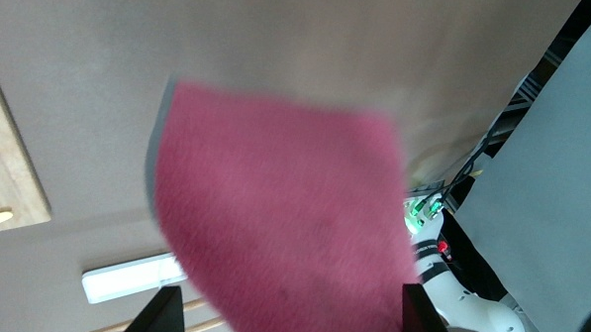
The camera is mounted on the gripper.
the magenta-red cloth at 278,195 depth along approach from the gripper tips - 0.018 meters
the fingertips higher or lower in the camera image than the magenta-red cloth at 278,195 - lower
